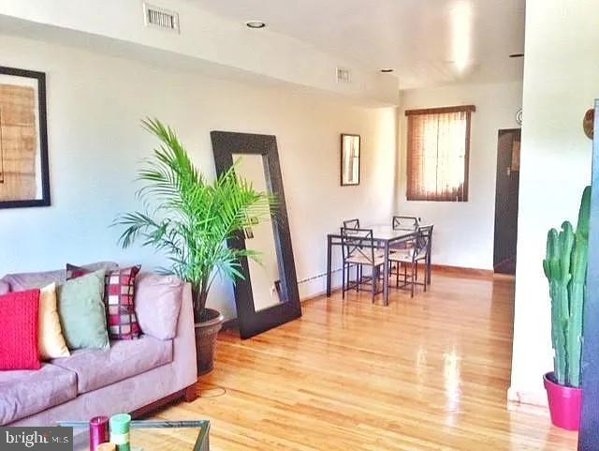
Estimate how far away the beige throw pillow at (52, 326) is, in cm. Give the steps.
Edge pixels: (42, 287), (56, 358)
Real size ≈ 36.6 cm
Size in pixels = √((56 - 42)² + (358 - 287)²) = 72 px
Focal length ≈ 540 px
Depth = focal length · real size / size in pixels = 540 · 36.6 / 72 = 274.5 cm
